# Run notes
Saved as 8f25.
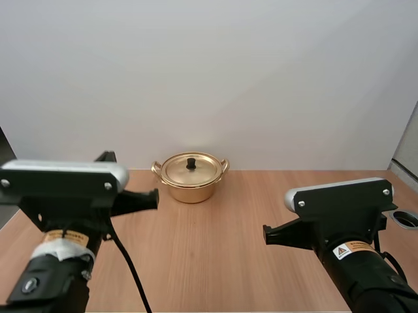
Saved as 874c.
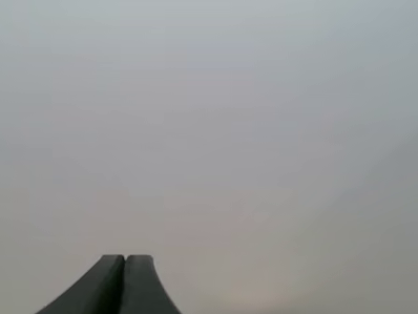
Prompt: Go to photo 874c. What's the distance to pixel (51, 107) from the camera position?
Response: 44.5 centimeters

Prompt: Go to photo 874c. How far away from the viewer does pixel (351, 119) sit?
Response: 48.5 centimeters

